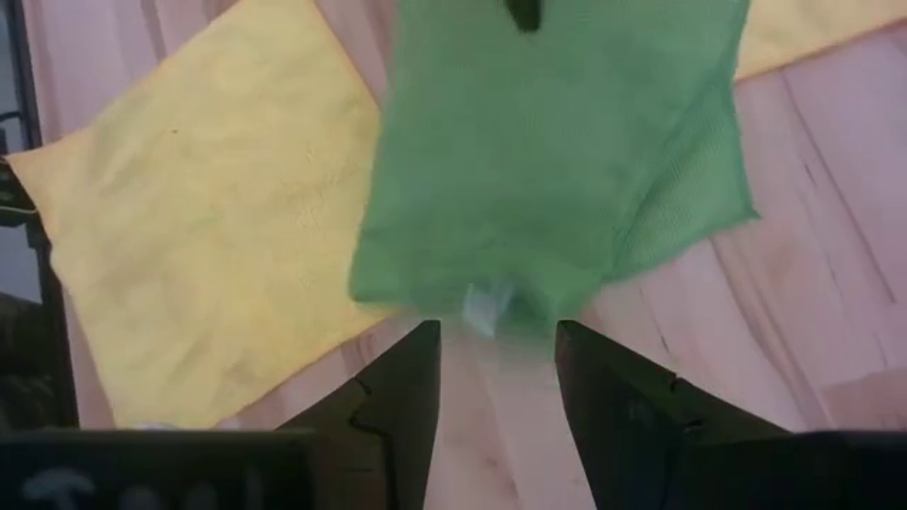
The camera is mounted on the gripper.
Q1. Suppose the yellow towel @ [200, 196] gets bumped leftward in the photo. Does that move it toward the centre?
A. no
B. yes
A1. A

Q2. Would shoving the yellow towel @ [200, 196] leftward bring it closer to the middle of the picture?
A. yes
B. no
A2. B

